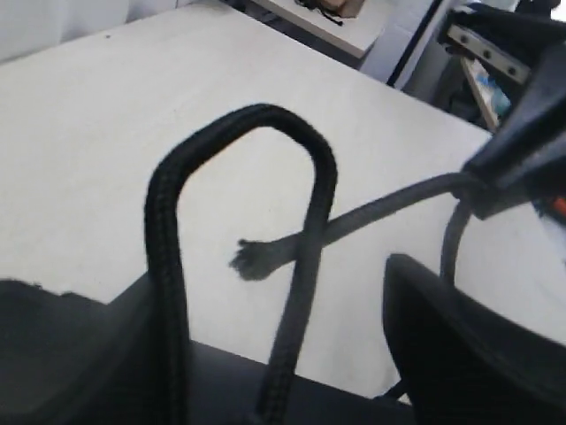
Question: How far does the surface at (113, 154) lie from the point of view of this shot?
a. 421 millimeters
b. 924 millimeters
Answer: a

Question: How do the surface at (424, 344) and the surface at (546, 294) compare, which is closer to the camera?
a. the surface at (424, 344)
b. the surface at (546, 294)
Answer: a

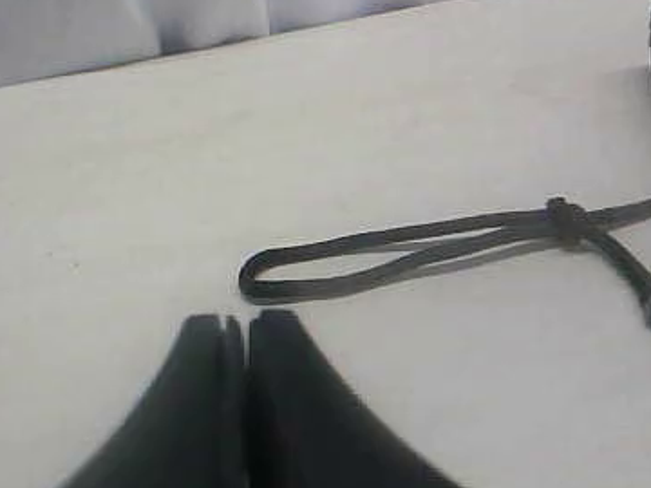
Question: How far does the surface at (67, 172) lie from the point of view of this shot?
a. 542 millimeters
b. 356 millimeters
Answer: a

Question: How do the surface at (26, 366) and the surface at (221, 239) compare, which is closer to the camera?
a. the surface at (221, 239)
b. the surface at (26, 366)
Answer: b

